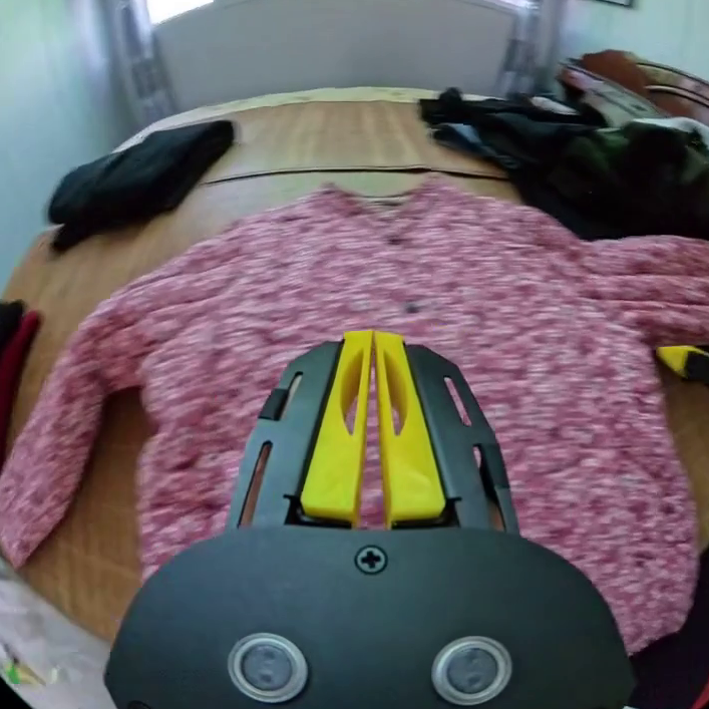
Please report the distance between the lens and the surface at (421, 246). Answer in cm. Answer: Approximately 33.7 cm.
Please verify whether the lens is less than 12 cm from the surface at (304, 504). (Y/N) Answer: Y.
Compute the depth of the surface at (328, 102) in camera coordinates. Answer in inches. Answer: Approximately 30.5 in.
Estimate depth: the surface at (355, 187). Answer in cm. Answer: Approximately 44.8 cm.
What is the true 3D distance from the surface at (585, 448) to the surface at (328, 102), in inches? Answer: Approximately 46.9 in.
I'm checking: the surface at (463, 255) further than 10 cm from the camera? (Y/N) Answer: Y.
